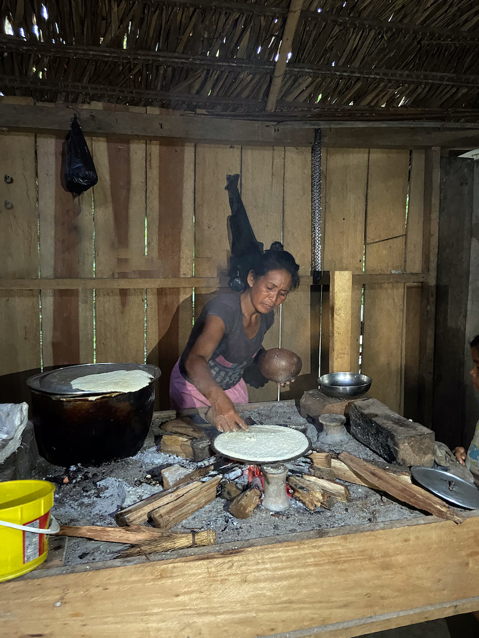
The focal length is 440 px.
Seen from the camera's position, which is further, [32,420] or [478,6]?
[478,6]

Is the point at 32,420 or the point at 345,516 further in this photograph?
the point at 32,420

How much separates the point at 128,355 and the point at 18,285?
1.05 m

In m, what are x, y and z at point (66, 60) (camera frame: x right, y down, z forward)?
(-1.23, -1.84, 3.10)

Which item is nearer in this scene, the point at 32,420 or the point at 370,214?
the point at 32,420

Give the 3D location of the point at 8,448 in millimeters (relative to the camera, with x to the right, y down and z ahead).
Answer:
(-964, 540, 1824)

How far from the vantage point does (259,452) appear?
1.92m

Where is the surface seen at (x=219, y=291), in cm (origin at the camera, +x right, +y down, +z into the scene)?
(-18, -25, 389)

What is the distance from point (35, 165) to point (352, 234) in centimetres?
284

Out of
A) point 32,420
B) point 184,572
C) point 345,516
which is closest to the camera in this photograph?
point 184,572

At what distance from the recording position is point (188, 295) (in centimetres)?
388

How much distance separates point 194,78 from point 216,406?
253 centimetres

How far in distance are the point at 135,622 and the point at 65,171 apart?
3143mm

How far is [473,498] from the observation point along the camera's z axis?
1.83 m

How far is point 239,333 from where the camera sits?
3164mm

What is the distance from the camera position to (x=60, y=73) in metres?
3.20

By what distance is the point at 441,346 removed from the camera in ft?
14.0

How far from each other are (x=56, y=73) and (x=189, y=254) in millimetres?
1657

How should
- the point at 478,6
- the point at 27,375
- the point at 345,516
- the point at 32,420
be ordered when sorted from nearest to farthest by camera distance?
the point at 345,516 → the point at 32,420 → the point at 478,6 → the point at 27,375

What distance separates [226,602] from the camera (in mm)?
1458

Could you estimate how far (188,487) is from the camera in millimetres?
1842

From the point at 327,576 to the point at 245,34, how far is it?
331cm

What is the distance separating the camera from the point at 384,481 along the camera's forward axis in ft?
6.18
